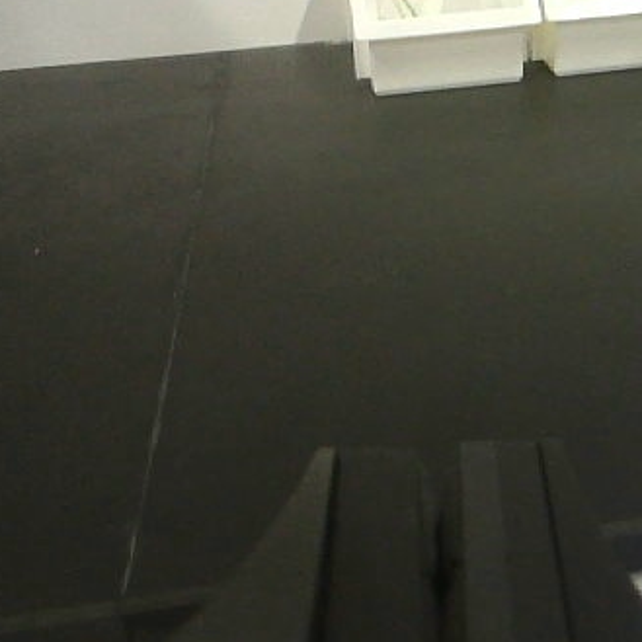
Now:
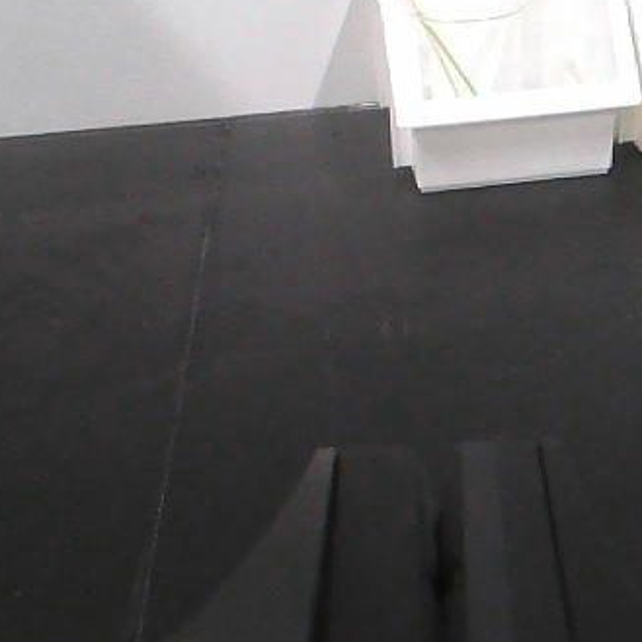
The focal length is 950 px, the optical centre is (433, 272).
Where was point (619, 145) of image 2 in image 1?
[531, 62]
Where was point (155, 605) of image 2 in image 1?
[192, 303]
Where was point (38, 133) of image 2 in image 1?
[71, 64]
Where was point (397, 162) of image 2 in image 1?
[359, 75]
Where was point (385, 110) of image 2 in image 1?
[350, 43]
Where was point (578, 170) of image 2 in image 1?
[498, 78]
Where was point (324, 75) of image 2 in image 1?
[303, 17]
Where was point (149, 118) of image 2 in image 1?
[161, 51]
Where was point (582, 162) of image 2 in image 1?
[501, 72]
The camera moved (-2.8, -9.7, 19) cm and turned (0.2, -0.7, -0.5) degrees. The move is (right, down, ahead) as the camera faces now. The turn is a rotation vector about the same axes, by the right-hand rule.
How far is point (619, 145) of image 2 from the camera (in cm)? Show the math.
In image 1: (531, 62)
Lens distortion: small
Without the rotation = (531, 62) rotated by (-0.2, 0.7, 0.5) degrees = (544, 66)
Parallax in y = 66 - 145 = -79 px
Pixels from centre = 66 - 272 = -206 px
Depth = (focal length × move down - pixels from centre × move ahead) / parallax = (950 × (-9.7) - (-206) × 19) / (-79) = (-9215 - (-3914)) / (-79) = -5301 / (-79) = 67.1 cm
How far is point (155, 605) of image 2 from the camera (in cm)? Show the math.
In image 1: (192, 303)
Lens distortion: small
Without the rotation = (192, 303) rotated by (-0.2, 0.7, 0.5) degrees = (204, 304)
Parallax in y = 304 - 605 = -301 px
Pixels from centre = 304 - 272 = 32 px
Depth = (focal length × move down - pixels from centre × move ahead) / parallax = (950 × (-9.7) - 32 × 19) / (-301) = (-9215 - 608) / (-301) = -9823 / (-301) = 32.6 cm
